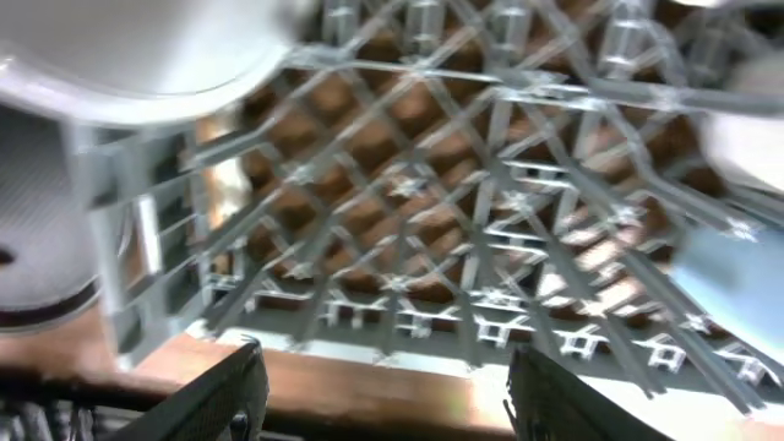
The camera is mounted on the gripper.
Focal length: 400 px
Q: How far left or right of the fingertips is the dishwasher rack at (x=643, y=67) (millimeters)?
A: To be in line with the dishwasher rack at (x=643, y=67), the fingertips should slide 152 millimeters to the right.
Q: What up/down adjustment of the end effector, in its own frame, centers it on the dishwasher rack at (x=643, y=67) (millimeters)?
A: In the gripper's own frame, the vertical correction needed to align with the dishwasher rack at (x=643, y=67) is 56 millimeters up.
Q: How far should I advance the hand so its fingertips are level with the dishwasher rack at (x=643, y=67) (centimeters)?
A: In the pointing direction, the distance still to close between the jaws and the dishwasher rack at (x=643, y=67) is 18.3 centimeters.
